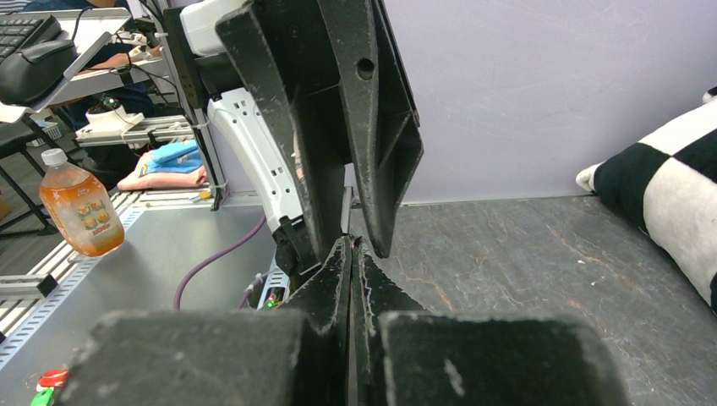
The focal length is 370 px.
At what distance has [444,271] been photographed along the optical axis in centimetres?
58.9

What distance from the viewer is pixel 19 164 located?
7.882 ft

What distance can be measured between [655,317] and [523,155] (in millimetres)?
386

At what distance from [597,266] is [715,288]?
0.448 feet

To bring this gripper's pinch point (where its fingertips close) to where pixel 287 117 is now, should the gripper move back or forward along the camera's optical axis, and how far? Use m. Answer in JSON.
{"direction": "forward", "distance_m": 0.019}

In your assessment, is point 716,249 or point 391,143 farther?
point 716,249

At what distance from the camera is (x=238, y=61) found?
167mm

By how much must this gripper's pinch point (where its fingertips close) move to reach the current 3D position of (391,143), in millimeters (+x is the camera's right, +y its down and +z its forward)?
(18, -46, 28)

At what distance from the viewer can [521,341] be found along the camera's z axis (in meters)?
0.03

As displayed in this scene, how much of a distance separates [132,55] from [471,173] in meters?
0.70

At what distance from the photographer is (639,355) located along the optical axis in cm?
44.4

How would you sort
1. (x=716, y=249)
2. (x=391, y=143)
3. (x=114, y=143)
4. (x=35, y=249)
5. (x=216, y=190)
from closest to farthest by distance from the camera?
(x=391, y=143) < (x=716, y=249) < (x=216, y=190) < (x=114, y=143) < (x=35, y=249)

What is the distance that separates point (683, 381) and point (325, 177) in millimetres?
503

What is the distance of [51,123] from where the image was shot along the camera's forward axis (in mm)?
1510

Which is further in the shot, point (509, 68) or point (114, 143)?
point (114, 143)

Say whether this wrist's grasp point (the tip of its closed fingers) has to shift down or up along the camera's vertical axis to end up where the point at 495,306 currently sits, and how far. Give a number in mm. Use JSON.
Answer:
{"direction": "down", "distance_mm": 130}

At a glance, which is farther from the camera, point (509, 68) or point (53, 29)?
point (509, 68)

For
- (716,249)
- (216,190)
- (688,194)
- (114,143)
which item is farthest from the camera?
(114,143)

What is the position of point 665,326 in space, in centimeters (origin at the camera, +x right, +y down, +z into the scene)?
(40.4, 16.0, 47.4)

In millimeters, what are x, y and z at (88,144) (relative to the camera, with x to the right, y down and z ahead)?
(-872, -195, 1178)

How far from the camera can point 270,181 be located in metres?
0.48

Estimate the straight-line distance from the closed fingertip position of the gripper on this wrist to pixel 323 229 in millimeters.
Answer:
20

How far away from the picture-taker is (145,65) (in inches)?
25.47

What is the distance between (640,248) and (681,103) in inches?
12.75

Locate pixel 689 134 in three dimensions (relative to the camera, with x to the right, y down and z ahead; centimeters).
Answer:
(48.2, -10.0, 52.5)

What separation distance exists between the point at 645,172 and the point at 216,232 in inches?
29.55

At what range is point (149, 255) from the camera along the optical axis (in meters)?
0.68
